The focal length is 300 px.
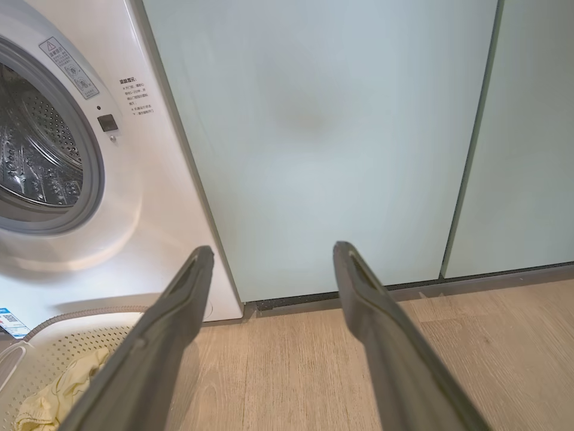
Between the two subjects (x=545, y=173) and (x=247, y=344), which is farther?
(x=247, y=344)

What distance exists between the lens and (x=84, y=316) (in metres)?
0.578

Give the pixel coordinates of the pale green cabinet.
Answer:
(323, 138)

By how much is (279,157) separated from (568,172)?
1.597ft

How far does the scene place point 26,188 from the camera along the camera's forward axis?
0.529m

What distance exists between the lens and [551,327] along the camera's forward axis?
591mm

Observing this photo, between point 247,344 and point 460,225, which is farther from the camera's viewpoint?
point 247,344

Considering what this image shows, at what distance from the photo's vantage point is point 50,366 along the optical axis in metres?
0.566

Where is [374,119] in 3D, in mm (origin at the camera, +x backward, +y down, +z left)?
(-424, -137, -124)

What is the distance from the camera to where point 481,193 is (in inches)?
19.97

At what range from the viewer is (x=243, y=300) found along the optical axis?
624 millimetres

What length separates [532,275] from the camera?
697 mm

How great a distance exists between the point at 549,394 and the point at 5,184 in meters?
1.055

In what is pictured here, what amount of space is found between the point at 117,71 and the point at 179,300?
1.294 ft

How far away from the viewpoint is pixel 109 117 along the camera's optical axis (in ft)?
1.341

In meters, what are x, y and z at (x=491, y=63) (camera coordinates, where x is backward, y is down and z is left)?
(-0.393, -0.202, -0.272)

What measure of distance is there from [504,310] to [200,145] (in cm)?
69.9
